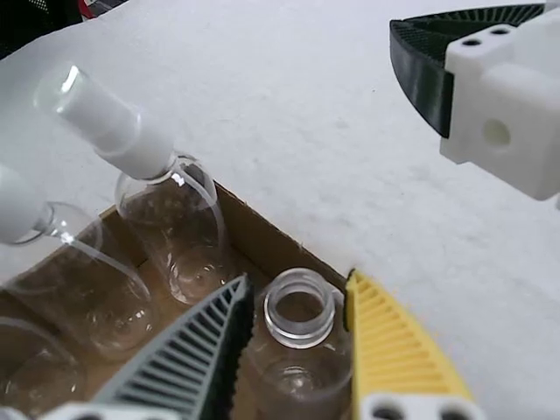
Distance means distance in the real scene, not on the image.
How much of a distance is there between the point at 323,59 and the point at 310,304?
296 millimetres

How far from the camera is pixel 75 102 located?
0.115 m

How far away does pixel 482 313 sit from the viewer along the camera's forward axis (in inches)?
8.74

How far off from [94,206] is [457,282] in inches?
9.42

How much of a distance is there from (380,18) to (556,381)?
35.3cm

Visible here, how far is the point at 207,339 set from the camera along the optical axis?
9.9 cm

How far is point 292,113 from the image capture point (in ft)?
1.063

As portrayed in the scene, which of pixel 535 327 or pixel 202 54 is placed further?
pixel 202 54

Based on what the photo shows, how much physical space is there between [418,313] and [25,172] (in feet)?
0.940

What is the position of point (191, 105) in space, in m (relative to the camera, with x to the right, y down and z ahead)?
(-0.076, -0.088, 0.332)

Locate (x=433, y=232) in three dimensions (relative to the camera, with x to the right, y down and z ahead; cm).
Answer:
(9.8, 1.4, 25.4)

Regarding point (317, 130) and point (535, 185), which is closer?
point (535, 185)

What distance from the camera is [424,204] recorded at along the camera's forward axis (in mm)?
268

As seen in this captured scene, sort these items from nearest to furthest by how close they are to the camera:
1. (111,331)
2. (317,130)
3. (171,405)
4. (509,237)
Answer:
(171,405) → (111,331) → (509,237) → (317,130)

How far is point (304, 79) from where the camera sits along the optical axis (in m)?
0.350

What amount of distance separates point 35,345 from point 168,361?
155mm

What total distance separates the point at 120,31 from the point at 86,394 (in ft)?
1.123

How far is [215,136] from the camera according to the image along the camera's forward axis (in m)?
0.309

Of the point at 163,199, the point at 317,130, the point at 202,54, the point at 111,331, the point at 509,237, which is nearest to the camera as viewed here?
the point at 163,199

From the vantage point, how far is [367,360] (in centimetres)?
9.3

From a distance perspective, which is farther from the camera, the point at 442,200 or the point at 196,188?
the point at 442,200

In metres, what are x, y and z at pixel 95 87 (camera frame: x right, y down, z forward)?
(-0.055, -0.037, 0.118)

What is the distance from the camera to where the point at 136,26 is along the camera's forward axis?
40.4cm
